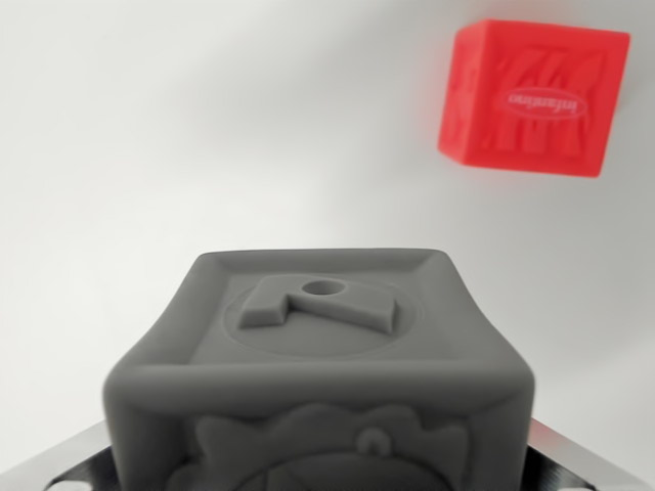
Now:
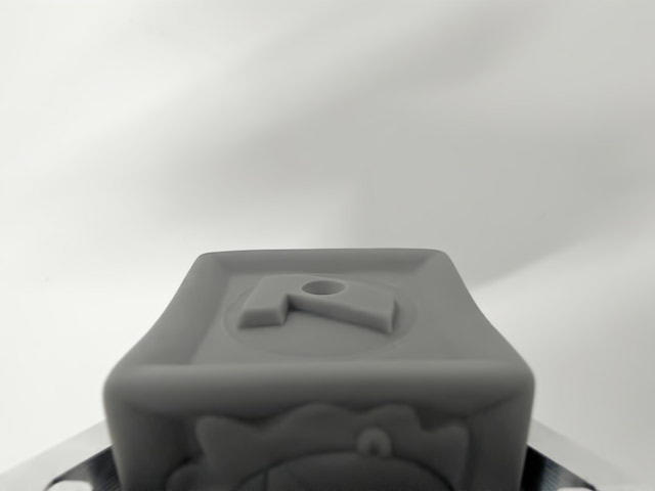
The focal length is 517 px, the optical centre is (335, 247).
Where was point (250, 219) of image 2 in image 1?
out of view
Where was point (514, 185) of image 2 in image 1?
[74, 402]
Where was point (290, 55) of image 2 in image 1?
out of view
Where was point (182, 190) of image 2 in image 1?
out of view
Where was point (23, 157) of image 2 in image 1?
out of view
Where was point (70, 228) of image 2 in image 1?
out of view
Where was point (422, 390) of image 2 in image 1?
on the gripper
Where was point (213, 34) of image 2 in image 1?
out of view
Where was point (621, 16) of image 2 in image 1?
[98, 311]
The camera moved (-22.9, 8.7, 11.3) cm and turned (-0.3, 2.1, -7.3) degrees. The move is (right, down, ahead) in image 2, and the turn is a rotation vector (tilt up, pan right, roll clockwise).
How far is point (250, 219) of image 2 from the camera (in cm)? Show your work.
In image 1: out of view, so can't triangulate
Estimated depth ≈ 18.2 cm
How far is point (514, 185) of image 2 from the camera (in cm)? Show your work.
In image 1: (74, 402)
Lens distortion: small
Without the rotation = (74, 402) rotated by (0.3, -2.1, 7.3) degrees = (32, 366)
Shift in x = 32 - 514 = -482 px
Pixels from centre = 32 - 335 = -303 px
Depth = (focal length * move right - pixels from centre * move ahead) / shift = (517 * (-22.9) - (-303) * 11.3) / (-482) = (-11839.3 - (-3423.9)) / (-482) = -8415.4 / (-482) = 17.5 cm
